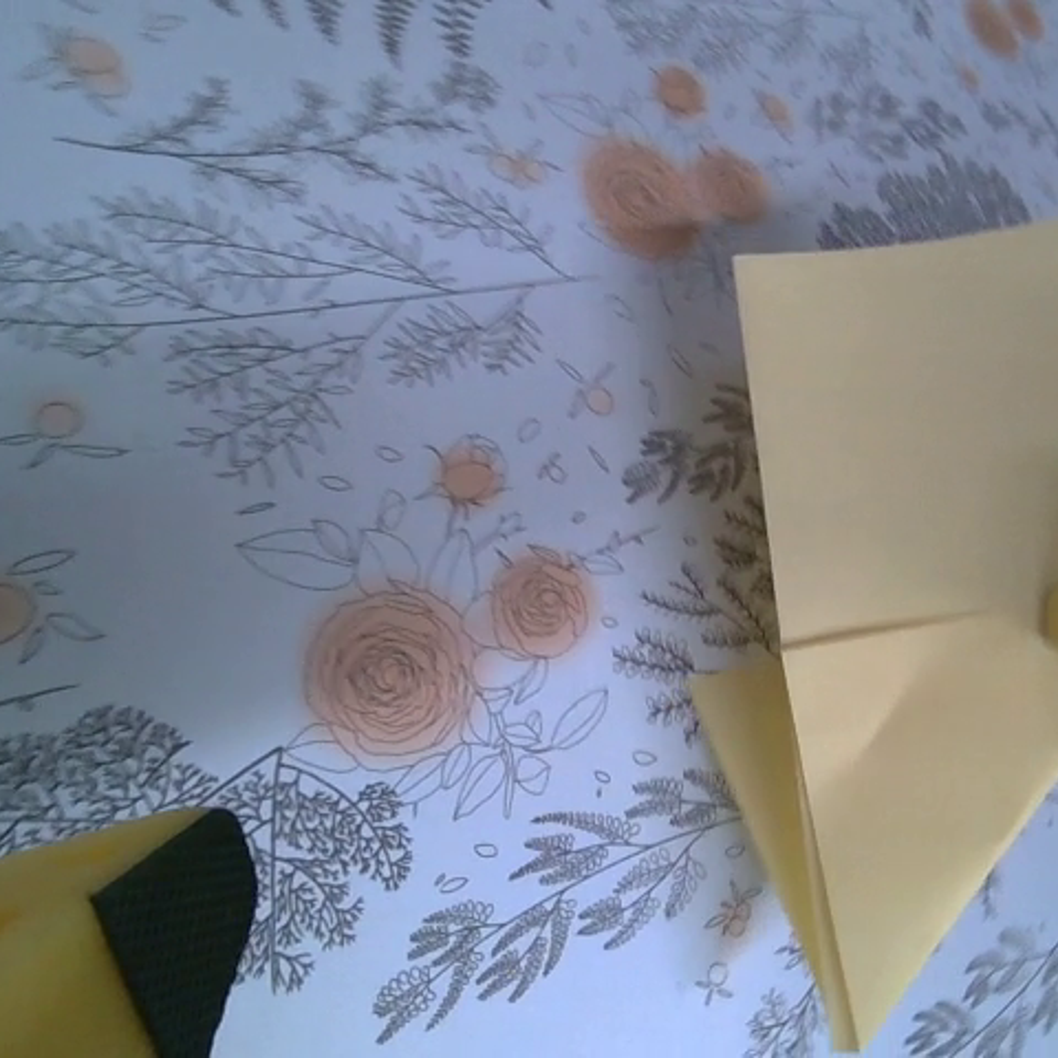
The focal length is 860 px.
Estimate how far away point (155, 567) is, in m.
0.18
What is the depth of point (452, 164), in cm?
24.9
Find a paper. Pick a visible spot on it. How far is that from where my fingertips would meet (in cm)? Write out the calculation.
Where the fingertips would meet: at (663, 844), depth ≈ 9.4 cm
Paper: at (964, 435), depth ≈ 21.6 cm
Forward = object depth - fingertip depth = 21.6 - 9.4 = 12.2 cm
Right of the fingertips ≈ 7.8 cm
Down from the fingertips ≈ -5.8 cm
Straight-line distance = √(forward² + right² + down²) = √(12.2² + 7.8² + (-5.8)²) = 15.6 cm
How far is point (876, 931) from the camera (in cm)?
19.0
